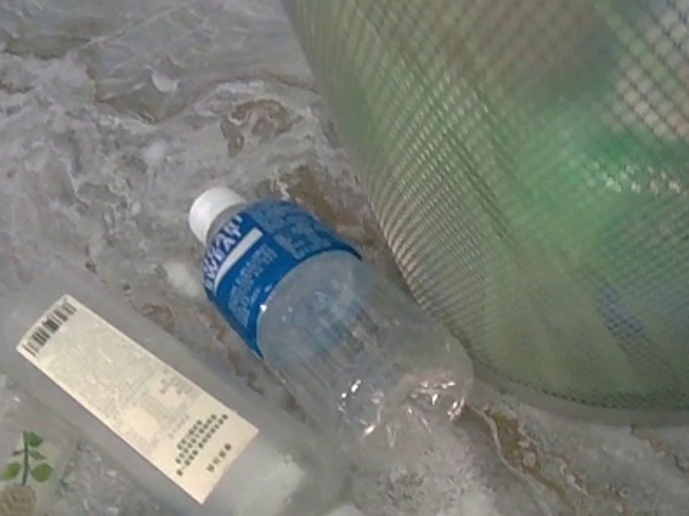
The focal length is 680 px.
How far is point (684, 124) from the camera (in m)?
0.131
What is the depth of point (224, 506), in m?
0.236
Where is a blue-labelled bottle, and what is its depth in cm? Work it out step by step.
Location: (367, 363)
Edges: (272, 368), (365, 264)
Apparent size = sqrt((365 - 272)^2 + (368 - 264)^2) = 140 px
Actual size ≈ 5.7 cm
Distance = focal length * actual size / apparent size = 680 * 5.7 / 140 = 27.7 cm
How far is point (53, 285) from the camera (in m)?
0.316
